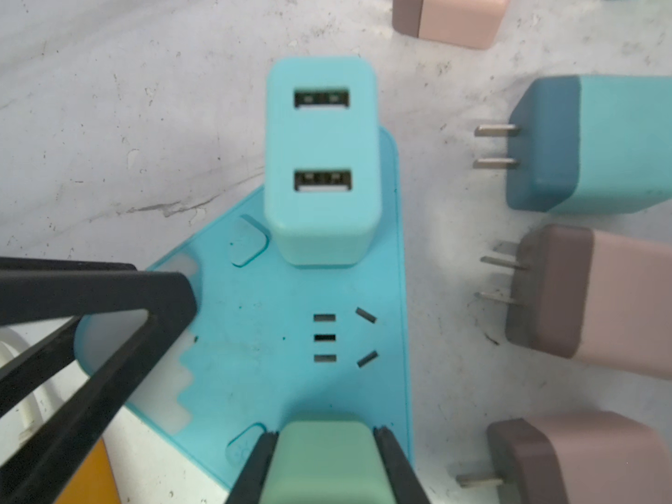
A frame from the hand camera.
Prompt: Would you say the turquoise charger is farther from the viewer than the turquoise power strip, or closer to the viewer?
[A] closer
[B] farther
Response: [A] closer

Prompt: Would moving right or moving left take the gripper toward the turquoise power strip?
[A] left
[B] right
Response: [A] left

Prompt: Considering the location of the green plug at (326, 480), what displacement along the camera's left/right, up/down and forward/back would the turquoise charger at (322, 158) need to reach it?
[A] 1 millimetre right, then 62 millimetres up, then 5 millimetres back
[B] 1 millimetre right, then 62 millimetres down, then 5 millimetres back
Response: [B] 1 millimetre right, then 62 millimetres down, then 5 millimetres back

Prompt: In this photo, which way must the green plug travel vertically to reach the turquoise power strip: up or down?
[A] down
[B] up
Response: [B] up

